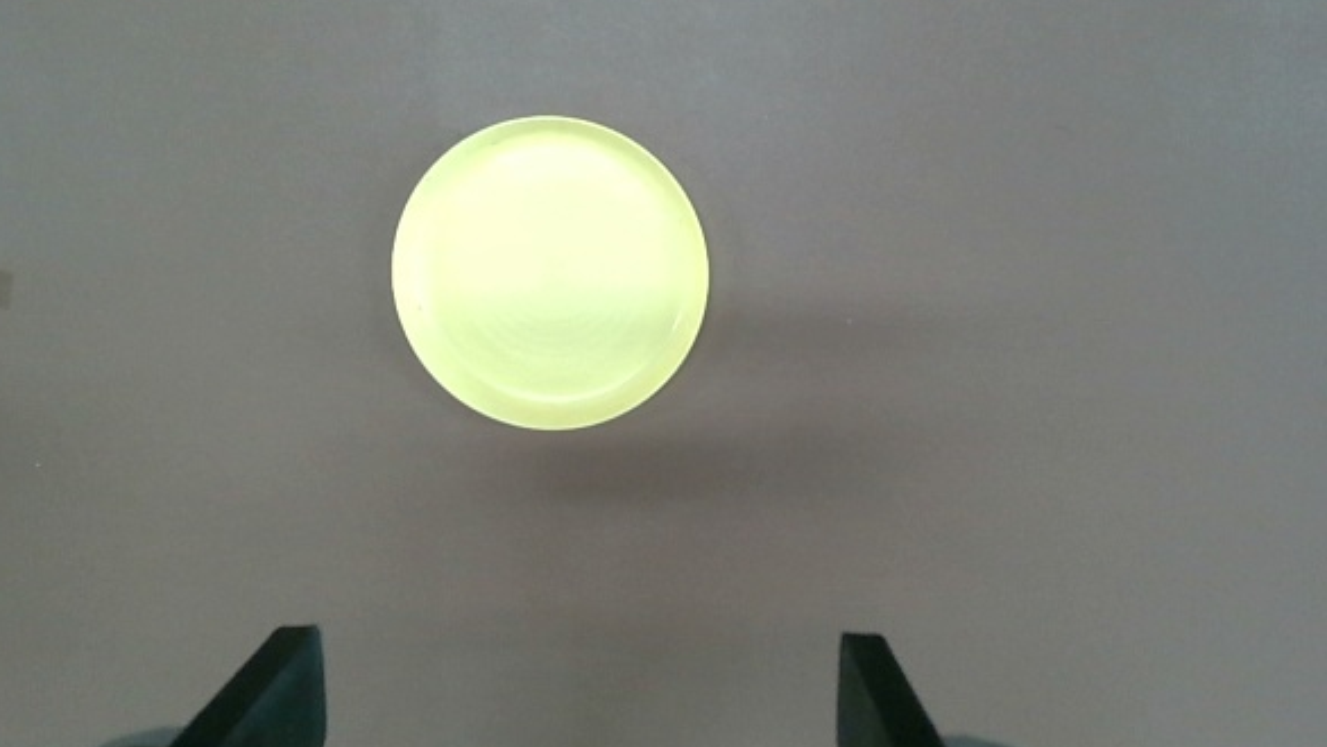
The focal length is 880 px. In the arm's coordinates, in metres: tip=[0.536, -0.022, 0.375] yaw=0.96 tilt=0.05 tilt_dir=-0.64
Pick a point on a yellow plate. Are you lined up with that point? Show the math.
Yellow plate: pixel (553, 277)
Going straight down, the gripper lands at: (623, 328)
Offset right in the picture ≈ -0.042 m
Offset up in the picture ≈ 0.032 m
Picture right, in the arm's axes = (cos(yaw), sin(yaw)) = (cos(0.96), sin(0.96)) = (0.574, 0.819)
Picture up, in the arm's axes = (-sin(yaw), cos(yaw)) = (-0.819, 0.574)
Move = offset right · picture right + offset up · picture up = -0.042 · (0.574, 0.819) + 0.032 · (-0.819, 0.574) = (-0.050, -0.016) m
Goal = tip + move = (0.536, -0.022) + (-0.050, -0.016) = (0.486, -0.038) m
Length of the move = √((-0.050)² + (-0.016)²) = 0.052 m
Lined up (within 0.02 m)? 0.052 ≥ 0.02, so no
